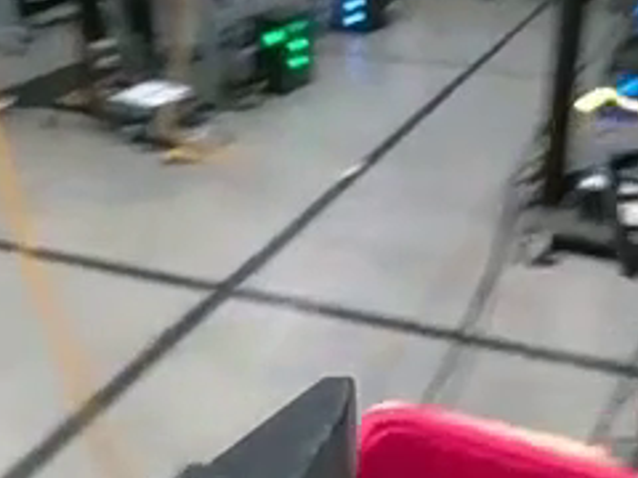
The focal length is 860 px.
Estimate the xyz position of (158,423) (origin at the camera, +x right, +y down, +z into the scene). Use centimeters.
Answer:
(-44.7, 52.5, 250.7)

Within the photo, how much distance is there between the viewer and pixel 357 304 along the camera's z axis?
3.05 metres

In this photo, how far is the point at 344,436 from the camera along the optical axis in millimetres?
89

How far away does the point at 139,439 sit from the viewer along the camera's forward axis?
2.45 m

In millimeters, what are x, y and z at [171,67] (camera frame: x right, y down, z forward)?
(-850, -1009, 5235)

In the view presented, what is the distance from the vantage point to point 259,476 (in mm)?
77

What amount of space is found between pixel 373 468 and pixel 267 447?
2.322 feet

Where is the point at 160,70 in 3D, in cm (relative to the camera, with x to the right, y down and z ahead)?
(-91.2, -99.4, 524.2)

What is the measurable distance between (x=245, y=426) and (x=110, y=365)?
56.0 cm

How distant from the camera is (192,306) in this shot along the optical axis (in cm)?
310.6

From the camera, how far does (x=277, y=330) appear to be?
2.93m

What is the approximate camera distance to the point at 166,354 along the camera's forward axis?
2.82 metres

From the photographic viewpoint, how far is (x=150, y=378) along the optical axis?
271.7cm

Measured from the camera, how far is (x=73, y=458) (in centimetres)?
239.3
